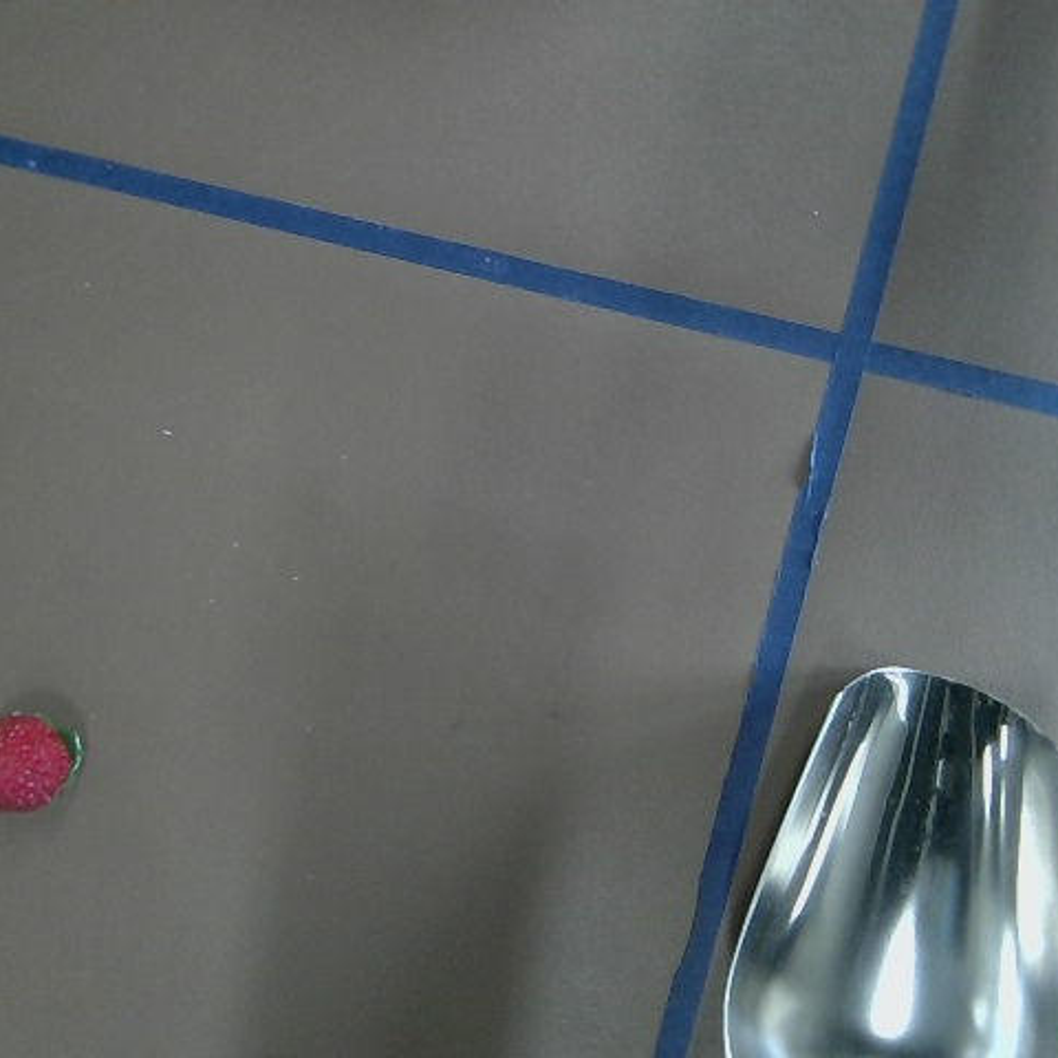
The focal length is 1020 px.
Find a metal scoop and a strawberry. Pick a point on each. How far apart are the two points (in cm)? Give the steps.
Metal scoop: at (911, 931), depth: about 30.0 cm
Strawberry: at (20, 761), depth: about 32.0 cm
Offset across the image: about 27.6 cm
Depth offset = 32.0 - 30.0 = 2.0 cm
Straight-line distance = sqrt(offset across the image^2 + depth offset^2) = sqrt(27.6^2 + 2.0^2) = 27.7 cm
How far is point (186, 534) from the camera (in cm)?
34.3
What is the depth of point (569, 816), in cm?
32.8
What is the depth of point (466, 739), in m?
0.332
